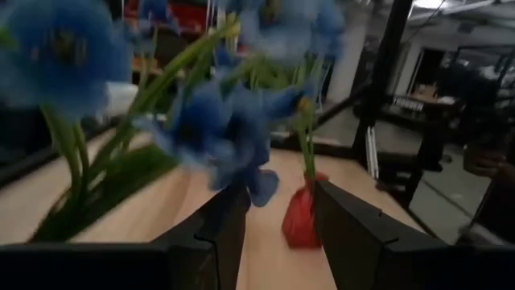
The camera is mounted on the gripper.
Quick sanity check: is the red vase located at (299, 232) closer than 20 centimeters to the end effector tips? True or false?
false

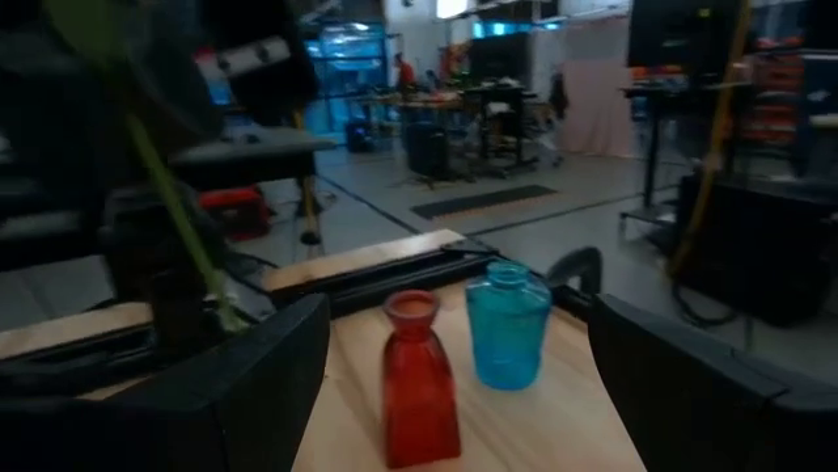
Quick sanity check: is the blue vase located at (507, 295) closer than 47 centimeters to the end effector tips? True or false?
true

